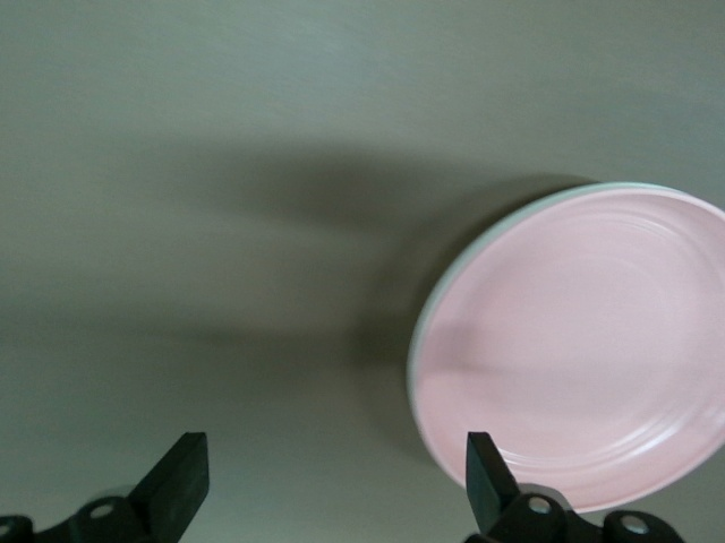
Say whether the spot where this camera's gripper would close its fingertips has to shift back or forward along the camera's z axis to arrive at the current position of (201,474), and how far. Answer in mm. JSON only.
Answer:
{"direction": "back", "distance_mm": 20}

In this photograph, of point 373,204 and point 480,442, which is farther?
point 373,204

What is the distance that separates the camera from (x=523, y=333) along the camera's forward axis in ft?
0.82

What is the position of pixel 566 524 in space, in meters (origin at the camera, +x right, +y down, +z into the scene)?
(0.046, 0.056, 0.099)

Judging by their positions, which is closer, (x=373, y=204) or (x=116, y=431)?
(x=373, y=204)

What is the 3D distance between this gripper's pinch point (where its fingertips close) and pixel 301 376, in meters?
0.10

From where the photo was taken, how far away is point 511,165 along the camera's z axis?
0.22 meters

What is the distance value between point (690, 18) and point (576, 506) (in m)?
0.28

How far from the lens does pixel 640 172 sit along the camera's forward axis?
232mm

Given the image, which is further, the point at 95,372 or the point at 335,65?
the point at 95,372

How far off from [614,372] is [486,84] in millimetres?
187

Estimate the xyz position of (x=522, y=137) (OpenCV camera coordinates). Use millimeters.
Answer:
(79, -70, 219)

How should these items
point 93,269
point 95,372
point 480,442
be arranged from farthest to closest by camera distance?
point 95,372 > point 93,269 > point 480,442

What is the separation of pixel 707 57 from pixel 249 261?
0.25m

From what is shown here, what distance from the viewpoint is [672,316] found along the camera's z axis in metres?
0.26

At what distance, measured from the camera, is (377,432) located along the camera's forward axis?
0.912 ft

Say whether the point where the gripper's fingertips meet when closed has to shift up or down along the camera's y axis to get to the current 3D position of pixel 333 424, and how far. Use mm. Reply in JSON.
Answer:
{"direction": "down", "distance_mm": 30}

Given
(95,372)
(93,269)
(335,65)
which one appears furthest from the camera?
(95,372)

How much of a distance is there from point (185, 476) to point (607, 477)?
0.27m

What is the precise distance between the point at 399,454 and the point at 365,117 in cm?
20.8

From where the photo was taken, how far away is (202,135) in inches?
8.05

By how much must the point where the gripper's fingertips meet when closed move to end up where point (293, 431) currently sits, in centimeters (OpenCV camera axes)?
(-3.4, 3.4, 10.7)

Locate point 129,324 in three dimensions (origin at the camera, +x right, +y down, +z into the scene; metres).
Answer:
(-0.127, 0.026, 0.235)

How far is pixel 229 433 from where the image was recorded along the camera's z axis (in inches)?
10.52

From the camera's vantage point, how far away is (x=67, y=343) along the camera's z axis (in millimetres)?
236

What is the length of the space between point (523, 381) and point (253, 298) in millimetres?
166

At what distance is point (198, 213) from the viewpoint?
0.22 m
